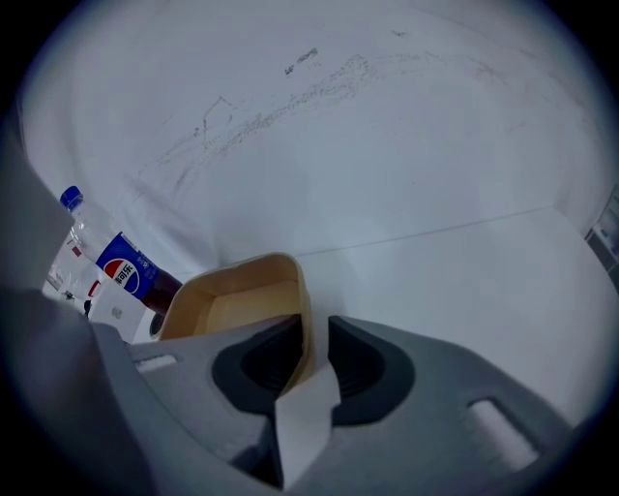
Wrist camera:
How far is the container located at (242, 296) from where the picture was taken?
14.9 cm

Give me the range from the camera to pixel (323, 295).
13.8 cm

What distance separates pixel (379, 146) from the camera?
9.2 cm

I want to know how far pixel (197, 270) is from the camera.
23.1 cm

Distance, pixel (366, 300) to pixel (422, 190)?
11.4 cm

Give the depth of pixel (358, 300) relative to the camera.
12.4 cm

